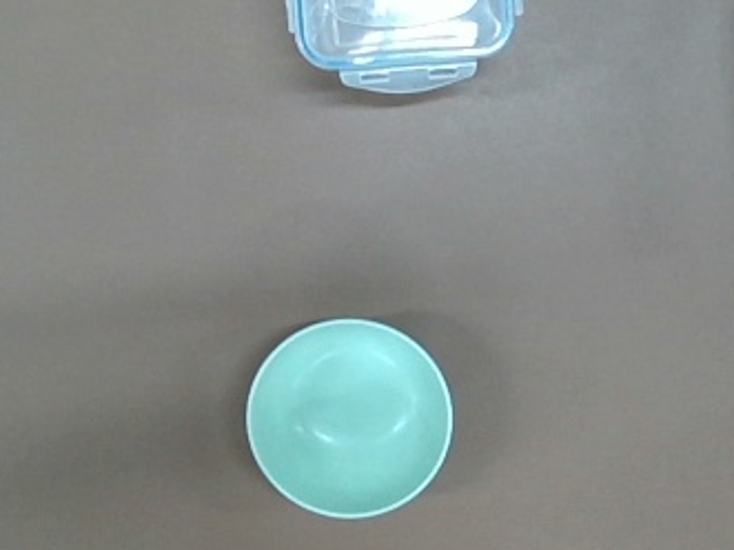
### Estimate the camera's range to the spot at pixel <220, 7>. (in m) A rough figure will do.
roughly 0.58 metres

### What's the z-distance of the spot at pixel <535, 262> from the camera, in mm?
roughly 596 millimetres

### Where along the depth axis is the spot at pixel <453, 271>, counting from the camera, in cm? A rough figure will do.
roughly 60 centimetres

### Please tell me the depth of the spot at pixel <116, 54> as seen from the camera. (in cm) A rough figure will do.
roughly 59 centimetres

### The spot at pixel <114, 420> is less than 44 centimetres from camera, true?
no

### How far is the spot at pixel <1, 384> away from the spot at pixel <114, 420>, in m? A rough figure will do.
roughly 0.08 metres

